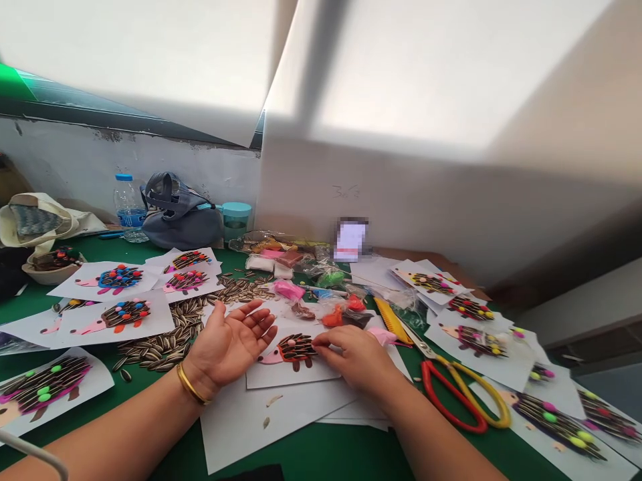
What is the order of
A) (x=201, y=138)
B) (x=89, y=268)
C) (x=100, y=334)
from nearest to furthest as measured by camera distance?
(x=100, y=334) < (x=89, y=268) < (x=201, y=138)

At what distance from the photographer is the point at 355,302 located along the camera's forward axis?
0.484 m

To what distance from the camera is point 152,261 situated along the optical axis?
41.0cm

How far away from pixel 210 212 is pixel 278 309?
0.352 metres

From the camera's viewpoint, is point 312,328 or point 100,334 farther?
point 312,328

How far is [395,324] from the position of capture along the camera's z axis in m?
0.459

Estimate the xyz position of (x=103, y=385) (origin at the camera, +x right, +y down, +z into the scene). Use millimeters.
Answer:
(-285, 256, 222)

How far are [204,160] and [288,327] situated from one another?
52.8 centimetres

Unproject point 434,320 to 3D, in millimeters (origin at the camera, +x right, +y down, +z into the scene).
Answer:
(228, 224, 502)

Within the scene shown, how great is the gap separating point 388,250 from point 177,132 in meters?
0.686

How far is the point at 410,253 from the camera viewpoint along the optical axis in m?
0.717

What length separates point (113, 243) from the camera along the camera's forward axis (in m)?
0.483

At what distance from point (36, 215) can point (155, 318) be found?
1.580 feet

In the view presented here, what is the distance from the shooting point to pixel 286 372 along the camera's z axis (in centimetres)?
32.0

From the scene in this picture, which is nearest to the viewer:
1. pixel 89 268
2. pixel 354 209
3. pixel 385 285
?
pixel 89 268

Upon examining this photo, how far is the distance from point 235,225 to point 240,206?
2.86 inches

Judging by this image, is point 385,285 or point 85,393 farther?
point 385,285

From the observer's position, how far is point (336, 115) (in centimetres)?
44.4

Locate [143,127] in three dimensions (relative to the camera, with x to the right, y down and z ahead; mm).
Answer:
(-378, -323, 394)

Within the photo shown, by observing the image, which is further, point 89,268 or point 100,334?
point 89,268

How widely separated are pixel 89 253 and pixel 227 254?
36.1cm

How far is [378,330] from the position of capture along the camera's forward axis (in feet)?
1.359

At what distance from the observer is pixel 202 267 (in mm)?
440
